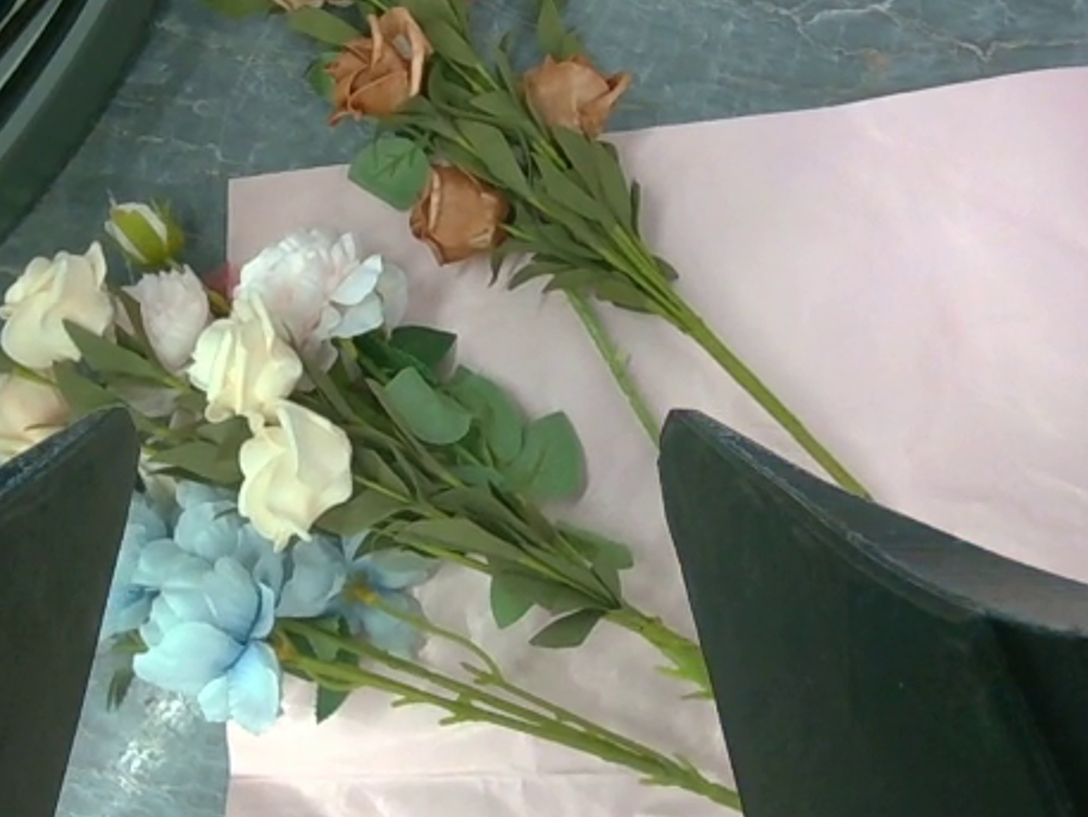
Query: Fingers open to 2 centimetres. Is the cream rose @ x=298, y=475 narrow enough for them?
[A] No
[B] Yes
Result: A
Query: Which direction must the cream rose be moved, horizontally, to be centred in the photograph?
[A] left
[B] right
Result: B
